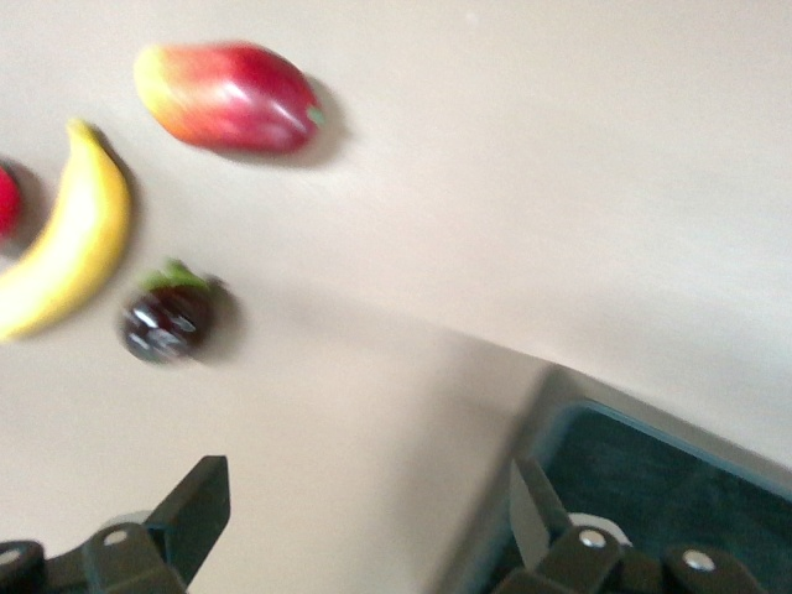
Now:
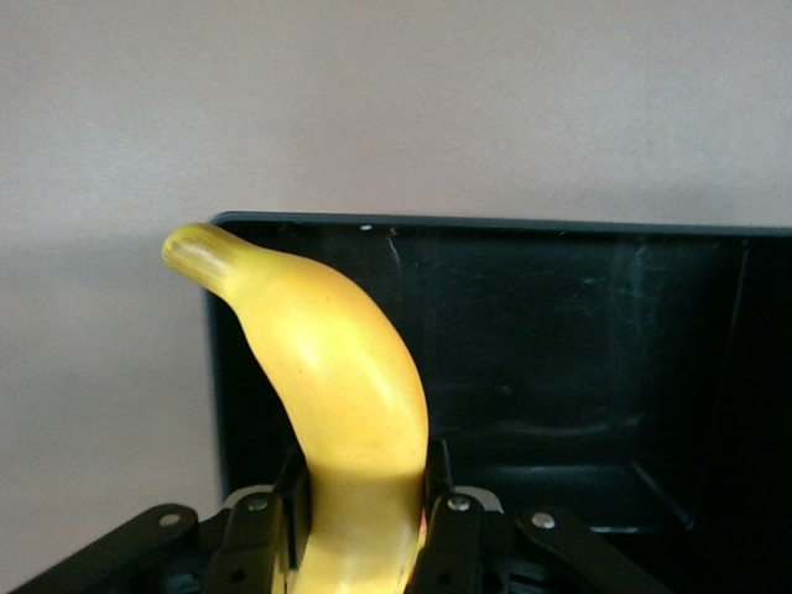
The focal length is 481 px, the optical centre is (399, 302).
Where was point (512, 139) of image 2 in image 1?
out of view
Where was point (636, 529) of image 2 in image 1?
out of view
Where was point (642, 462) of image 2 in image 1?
out of view
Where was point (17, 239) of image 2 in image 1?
[321, 279]
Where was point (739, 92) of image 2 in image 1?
out of view
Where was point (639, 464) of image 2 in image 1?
out of view
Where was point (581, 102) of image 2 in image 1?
out of view
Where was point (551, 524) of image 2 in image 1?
on the gripper
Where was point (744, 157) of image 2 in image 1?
out of view
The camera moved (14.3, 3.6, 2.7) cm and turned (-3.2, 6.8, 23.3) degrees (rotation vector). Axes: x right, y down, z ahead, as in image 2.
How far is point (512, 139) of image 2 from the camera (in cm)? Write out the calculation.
Same point in image 1: out of view, so can't triangulate
Depth: about 29.0 cm
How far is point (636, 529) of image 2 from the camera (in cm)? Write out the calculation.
Same point in image 1: out of view, so can't triangulate
Depth: about 34.9 cm
